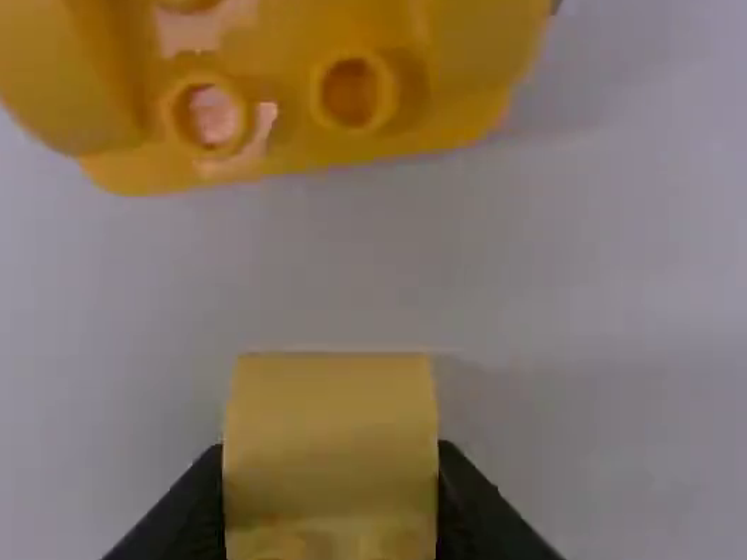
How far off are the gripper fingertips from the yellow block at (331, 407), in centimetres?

The fingertips are 2.0 cm from the yellow block at (331, 407).

